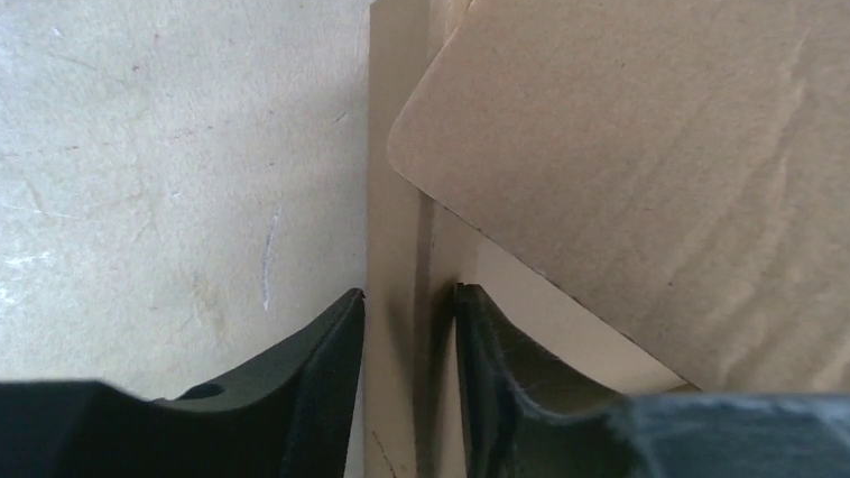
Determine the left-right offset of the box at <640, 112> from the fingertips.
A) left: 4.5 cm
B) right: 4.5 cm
B)
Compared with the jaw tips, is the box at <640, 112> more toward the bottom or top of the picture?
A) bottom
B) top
B)
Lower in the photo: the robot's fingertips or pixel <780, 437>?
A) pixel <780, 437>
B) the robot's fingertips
A)
